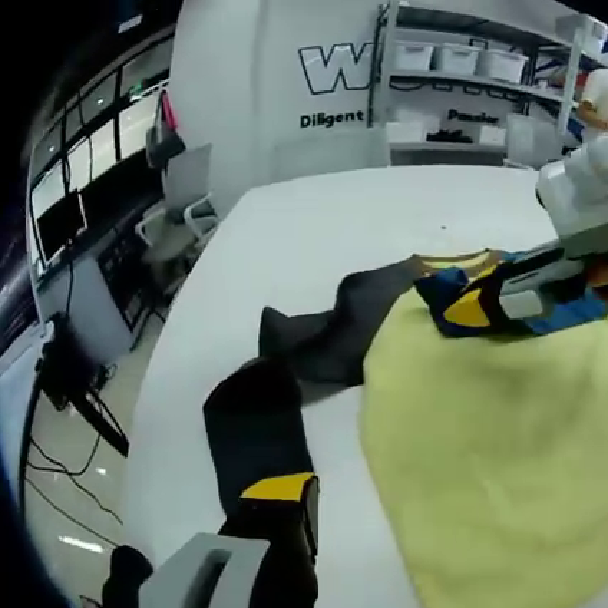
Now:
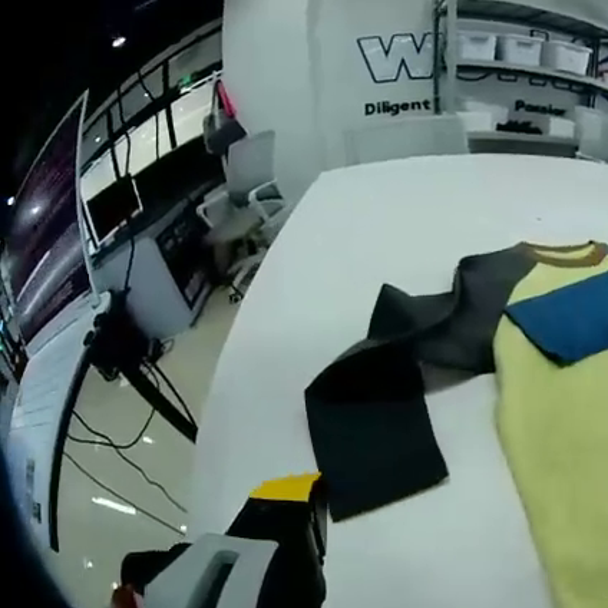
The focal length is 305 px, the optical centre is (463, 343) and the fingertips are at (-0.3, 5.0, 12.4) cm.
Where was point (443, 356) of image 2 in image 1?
[319, 371]
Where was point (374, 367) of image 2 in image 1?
[258, 384]
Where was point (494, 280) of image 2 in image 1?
[376, 295]
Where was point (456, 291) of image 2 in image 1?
[337, 309]
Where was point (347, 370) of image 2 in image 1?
[235, 387]
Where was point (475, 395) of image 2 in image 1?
[345, 406]
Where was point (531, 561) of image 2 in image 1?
[394, 561]
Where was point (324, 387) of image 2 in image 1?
[218, 403]
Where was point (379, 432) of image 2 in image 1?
[262, 443]
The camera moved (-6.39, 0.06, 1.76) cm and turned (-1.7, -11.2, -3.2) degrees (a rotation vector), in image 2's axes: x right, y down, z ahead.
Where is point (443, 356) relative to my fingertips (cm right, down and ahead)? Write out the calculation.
Same point in image 1: (319, 371)
Lens distortion: too large to triangulate
Depth by eye ≈ 23.7 cm
Right of the camera = (x - centre x) · depth / focal length = (443 - 463) · 23.7 / 305 = -1.6 cm
Down from the camera = (y - centre y) · depth / focal length = (356 - 343) · 23.7 / 305 = 1.0 cm
Offset = (right, down, depth) - fingertips = (-1.6, 1.0, 23.7) - (-0.3, 5.0, 12.4) = (-1.3, -4.0, 11.3) cm
If I closed now, would that point be between the fingertips? no
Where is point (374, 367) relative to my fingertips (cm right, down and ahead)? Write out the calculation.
Same point in image 1: (258, 384)
Lens distortion: too large to triangulate
Depth by eye ≈ 22.1 cm
Right of the camera ≈ -6.6 cm
Down from the camera ≈ 1.8 cm
Offset = (right, down, depth) - fingertips = (-6.6, 1.8, 22.1) - (-0.3, 5.0, 12.4) = (-6.3, -3.2, 9.7) cm
If I closed now, would that point be between the fingertips? no
